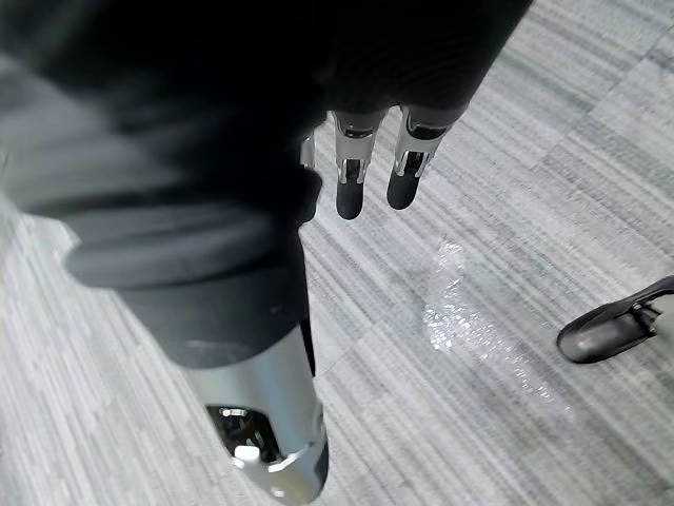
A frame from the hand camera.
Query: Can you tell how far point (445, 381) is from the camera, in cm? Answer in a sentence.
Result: Seen from the camera, point (445, 381) lies at a depth of 54.1 cm.
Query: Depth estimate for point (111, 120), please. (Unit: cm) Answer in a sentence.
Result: The camera is separated from point (111, 120) by 4.2 cm.
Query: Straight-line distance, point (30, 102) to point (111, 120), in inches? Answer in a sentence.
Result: The vector from point (30, 102) to point (111, 120) has a length of 0.4 in.
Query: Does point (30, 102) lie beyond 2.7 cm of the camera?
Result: yes
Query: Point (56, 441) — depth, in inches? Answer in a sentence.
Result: From the viewpoint of this photo, point (56, 441) is 50.0 in away.
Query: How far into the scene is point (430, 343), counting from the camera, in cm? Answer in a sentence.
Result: The camera sees point (430, 343) at a depth of 56.2 cm.
